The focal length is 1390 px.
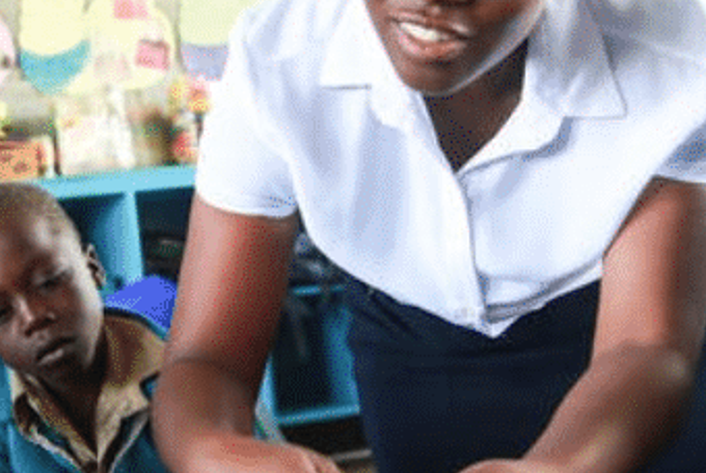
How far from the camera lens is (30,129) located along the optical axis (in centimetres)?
465

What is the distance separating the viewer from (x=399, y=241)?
1.50 m

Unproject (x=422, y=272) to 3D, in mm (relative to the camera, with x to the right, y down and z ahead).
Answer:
(73, 38, 1500)

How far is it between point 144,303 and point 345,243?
117 cm

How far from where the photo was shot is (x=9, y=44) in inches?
182

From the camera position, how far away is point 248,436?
4.32 feet

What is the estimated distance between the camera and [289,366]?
503 centimetres

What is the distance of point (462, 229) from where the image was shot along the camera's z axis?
1.44 m

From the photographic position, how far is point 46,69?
4682 millimetres

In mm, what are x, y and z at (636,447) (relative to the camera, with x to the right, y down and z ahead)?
(243, 181, 1241)

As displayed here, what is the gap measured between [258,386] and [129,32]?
3.56 metres

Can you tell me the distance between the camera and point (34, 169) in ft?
14.5

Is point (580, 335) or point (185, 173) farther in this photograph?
point (185, 173)

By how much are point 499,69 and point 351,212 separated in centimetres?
22

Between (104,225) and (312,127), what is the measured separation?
3006 millimetres

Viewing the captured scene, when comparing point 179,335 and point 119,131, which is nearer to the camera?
point 179,335

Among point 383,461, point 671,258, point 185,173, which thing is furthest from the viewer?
point 185,173

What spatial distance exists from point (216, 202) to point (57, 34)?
3.44m

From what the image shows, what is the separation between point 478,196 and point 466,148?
0.19ft

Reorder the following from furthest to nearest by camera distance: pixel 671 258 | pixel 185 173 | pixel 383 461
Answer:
pixel 185 173
pixel 383 461
pixel 671 258

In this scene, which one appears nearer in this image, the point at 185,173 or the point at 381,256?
the point at 381,256

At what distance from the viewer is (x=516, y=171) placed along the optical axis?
145cm

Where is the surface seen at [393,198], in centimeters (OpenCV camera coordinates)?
(4, -4, 149)
